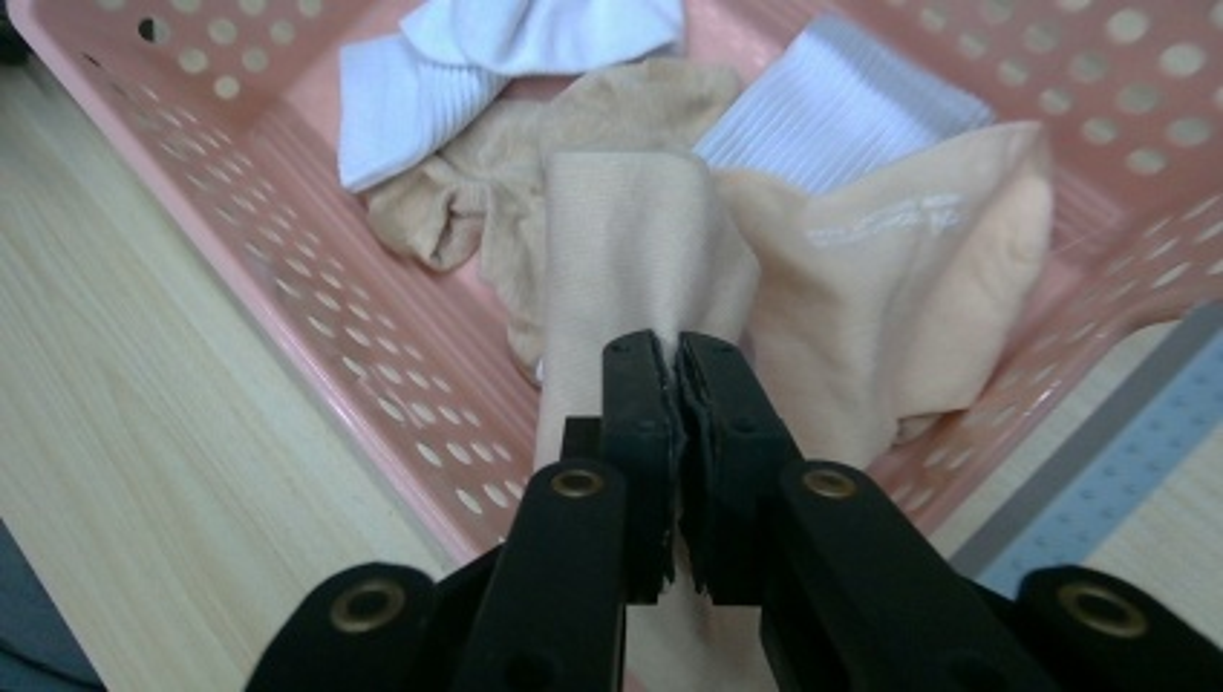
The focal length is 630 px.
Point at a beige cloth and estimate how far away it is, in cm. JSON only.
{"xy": [650, 263], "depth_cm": 12.7}
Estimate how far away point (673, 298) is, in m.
0.125
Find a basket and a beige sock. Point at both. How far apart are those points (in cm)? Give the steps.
Basket: pixel (200, 79), depth ≈ 22.6 cm
Beige sock: pixel (901, 258), depth ≈ 15.7 cm
Gap in the image plane ≈ 23.4 cm
Depth gap = 22.6 - 15.7 = 6.9 cm
Straight-line distance = sqrt(gap in the image plane^2 + depth gap^2) = sqrt(23.4^2 + 6.9^2) = 24.4 cm
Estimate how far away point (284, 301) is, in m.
0.152
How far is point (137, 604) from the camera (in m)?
0.227
